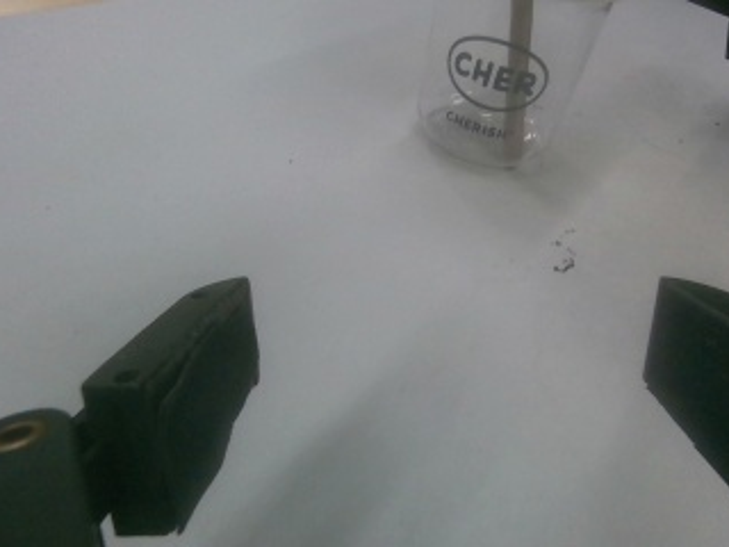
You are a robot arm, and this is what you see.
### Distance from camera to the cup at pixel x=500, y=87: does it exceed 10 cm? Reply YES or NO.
YES

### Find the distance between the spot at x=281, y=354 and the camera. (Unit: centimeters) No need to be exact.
around 17 cm

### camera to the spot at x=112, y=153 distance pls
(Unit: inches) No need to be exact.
around 9 in

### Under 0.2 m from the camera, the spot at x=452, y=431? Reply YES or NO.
YES

